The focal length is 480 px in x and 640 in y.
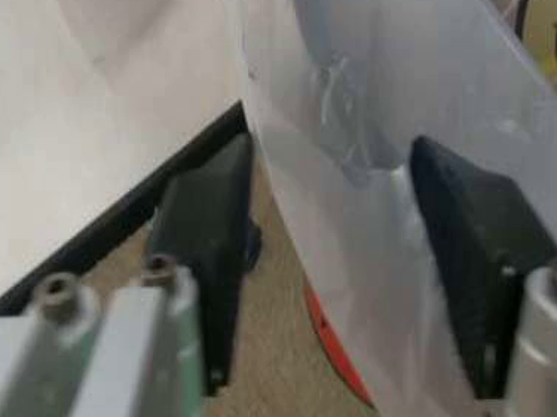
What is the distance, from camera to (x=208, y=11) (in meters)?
0.503

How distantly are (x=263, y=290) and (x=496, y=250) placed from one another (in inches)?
18.69

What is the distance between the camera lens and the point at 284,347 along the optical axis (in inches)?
21.01

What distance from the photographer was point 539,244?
97mm

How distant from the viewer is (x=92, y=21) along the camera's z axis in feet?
1.365

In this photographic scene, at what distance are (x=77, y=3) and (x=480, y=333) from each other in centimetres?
39.3

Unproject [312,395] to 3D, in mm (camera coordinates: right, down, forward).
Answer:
(37, 146, 510)

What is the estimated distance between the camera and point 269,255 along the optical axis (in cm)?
57.9

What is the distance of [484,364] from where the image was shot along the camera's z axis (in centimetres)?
10.1

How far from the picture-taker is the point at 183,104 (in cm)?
55.3

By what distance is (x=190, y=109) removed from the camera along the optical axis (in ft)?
1.854

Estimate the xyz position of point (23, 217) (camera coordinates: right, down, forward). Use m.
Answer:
(-0.267, 0.007, 0.510)

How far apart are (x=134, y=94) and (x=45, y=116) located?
8.8 cm

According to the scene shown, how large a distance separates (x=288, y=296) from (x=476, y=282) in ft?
1.502

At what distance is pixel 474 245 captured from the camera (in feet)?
0.339

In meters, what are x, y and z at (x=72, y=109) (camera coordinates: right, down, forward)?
(-0.202, -0.073, 0.471)
